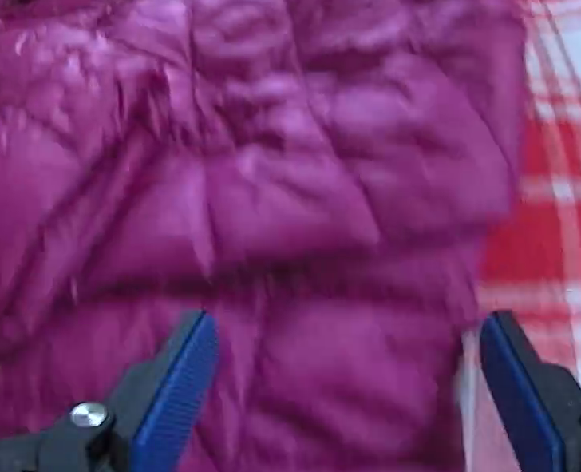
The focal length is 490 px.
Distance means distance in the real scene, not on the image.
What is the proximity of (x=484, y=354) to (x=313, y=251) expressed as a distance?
5.5 centimetres

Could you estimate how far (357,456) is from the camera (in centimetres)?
11.0

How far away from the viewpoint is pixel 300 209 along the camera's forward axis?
0.460 feet

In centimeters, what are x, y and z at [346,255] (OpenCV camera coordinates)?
(1.6, 0.6, 13.6)

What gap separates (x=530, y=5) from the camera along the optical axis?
8.54 inches

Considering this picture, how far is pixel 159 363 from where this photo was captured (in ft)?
0.314

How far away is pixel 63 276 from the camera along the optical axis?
5.60 inches

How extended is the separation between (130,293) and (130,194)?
1.31 inches

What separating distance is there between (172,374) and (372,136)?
3.64 inches

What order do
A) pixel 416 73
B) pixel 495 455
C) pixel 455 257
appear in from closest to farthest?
pixel 495 455
pixel 455 257
pixel 416 73

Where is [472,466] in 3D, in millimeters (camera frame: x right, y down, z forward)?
(44, 60, 109)

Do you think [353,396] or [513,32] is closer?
[353,396]

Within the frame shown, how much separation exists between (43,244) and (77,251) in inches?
0.49

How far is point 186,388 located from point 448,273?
7.5 centimetres

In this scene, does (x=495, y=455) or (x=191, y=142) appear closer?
(x=495, y=455)

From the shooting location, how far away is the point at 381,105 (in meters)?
0.150

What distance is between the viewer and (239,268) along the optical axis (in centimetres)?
14.0

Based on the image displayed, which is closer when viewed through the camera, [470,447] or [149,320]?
[470,447]

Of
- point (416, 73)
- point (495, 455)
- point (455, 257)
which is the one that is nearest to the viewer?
point (495, 455)

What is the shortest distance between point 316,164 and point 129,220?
0.202ft

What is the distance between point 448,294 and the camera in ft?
0.414

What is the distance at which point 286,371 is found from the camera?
0.124 metres

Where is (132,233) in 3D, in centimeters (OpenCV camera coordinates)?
(-4.9, 0.0, 14.7)
